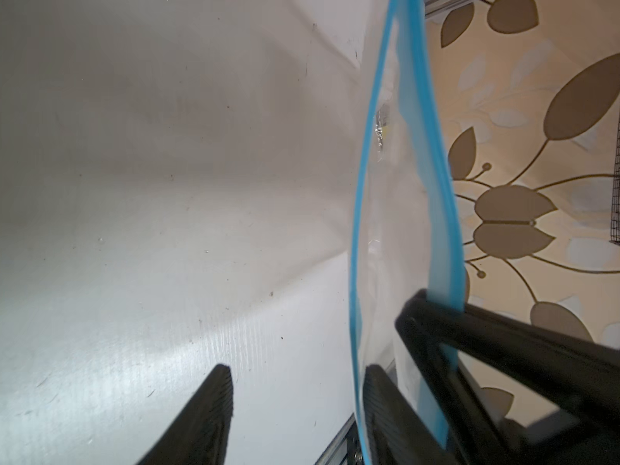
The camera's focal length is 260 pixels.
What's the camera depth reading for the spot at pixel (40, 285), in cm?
11.9 cm
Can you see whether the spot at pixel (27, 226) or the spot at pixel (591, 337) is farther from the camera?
The spot at pixel (591, 337)
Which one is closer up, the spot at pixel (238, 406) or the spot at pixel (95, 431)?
The spot at pixel (95, 431)
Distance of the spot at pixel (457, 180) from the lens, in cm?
63.7 cm
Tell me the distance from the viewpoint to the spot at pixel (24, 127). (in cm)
11.2 cm
